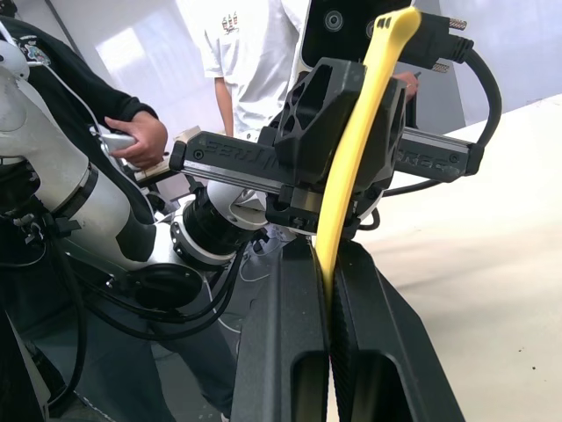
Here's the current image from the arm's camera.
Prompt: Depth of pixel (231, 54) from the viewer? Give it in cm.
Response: 104 cm.

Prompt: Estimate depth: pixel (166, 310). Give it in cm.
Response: 34 cm.

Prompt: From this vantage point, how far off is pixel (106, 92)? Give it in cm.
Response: 80 cm.

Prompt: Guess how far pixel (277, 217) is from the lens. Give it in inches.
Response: 5 in.

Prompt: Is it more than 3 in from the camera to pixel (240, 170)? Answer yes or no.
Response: Yes.

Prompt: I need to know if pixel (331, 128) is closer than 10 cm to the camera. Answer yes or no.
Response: Yes.

